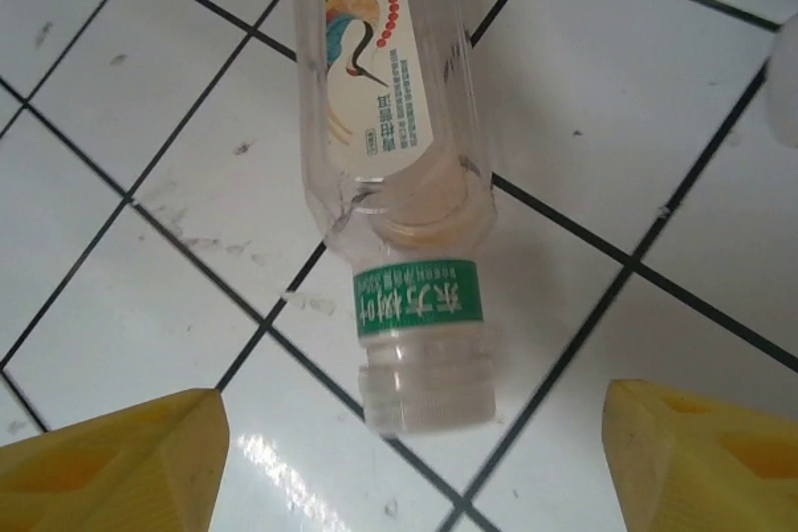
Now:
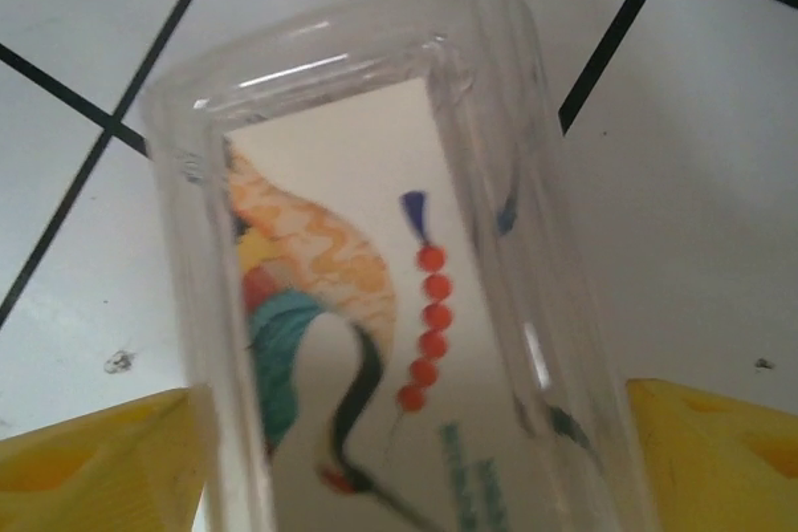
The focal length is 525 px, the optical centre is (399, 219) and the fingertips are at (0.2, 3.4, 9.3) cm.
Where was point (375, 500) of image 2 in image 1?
[366, 77]
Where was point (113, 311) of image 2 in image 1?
[239, 124]
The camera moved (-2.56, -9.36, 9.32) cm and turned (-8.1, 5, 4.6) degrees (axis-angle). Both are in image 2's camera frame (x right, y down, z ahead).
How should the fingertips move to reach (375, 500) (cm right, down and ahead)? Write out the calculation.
Same point in image 1: (366, 77)
Lens distortion: small
Without the rotation = (366, 77) rotated by (8.1, -5, -4.6) degrees = (302, -3)
Disparity in y = -3 - 500 = -503 px
Pixels from centre = -3 - 219 = -222 px
Depth = (focal length * move down - pixels from centre * move ahead) / disparity = (525 * (-9.36) - (-222) * 9.32) / (-503) = (-4914 - (-2069.04)) / (-503) = -2844.96 / (-503) = 5.7 cm
Right of the camera = (x - centre x) * depth / focal length = (375 - 399) * 5.7 / 525 = -0.3 cm
Down from the camera = (y - centre y) * depth / focal length = (500 - 219) * 5.7 / 525 = 3.1 cm
Offset = (right, down, depth) - fingertips = (-0.3, 3.1, 5.7) - (0.2, 3.4, 9.3) = (-0.5, -0.3, -3.6) cm
If I closed now, would that point be between the fingertips? no
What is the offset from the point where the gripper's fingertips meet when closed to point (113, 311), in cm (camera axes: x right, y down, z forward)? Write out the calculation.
Same point in image 1: (239, 124)
Lens distortion: small
Without the rotation = (239, 124) rotated by (8.1, -5, -4.6) degrees = (170, 57)
Disparity in y = 57 - 311 = -254 px
Pixels from centre = 57 - 219 = -162 px
Depth = (focal length * move down - pixels from centre * move ahead) / disparity = (525 * (-9.36) - (-162) * 9.32) / (-254) = (-4914 - (-1509.84)) / (-254) = -3404.16 / (-254) = 13.4 cm
Right of the camera = (x - centre x) * depth / focal length = (113 - 399) * 13.4 / 525 = -7.3 cm
Down from the camera = (y - centre y) * depth / focal length = (311 - 219) * 13.4 / 525 = 2.3 cm
Offset = (right, down, depth) - fingertips = (-7.3, 2.3, 13.4) - (0.2, 3.4, 9.3) = (-7.5, -1.1, 4.1) cm
If I closed now, would that point be between the fingertips? no
